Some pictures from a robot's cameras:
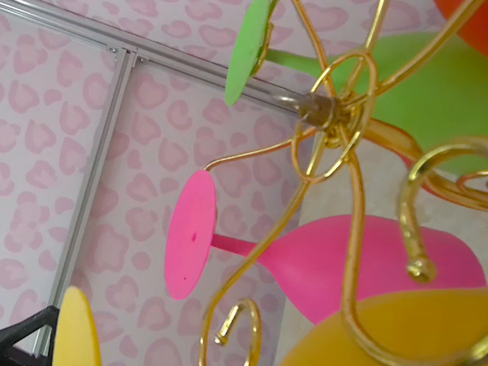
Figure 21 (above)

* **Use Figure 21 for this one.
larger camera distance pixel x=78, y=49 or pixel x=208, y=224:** pixel x=78, y=49
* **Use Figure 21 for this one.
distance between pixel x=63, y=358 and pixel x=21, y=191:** 73.1 centimetres
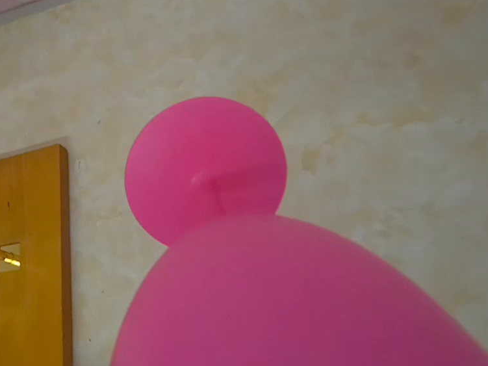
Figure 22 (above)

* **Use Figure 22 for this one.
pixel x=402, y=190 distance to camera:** 39.3 centimetres
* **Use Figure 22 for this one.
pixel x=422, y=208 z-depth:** 38.8 centimetres
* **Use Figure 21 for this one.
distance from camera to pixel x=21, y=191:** 74.7 centimetres
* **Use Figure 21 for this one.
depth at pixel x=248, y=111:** 95.9 centimetres
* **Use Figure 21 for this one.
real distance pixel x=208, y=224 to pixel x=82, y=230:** 56.7 centimetres
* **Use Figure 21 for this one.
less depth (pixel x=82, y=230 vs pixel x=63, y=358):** pixel x=63, y=358
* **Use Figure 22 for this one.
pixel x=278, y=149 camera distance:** 21.2 centimetres
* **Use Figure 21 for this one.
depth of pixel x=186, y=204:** 29.4 centimetres
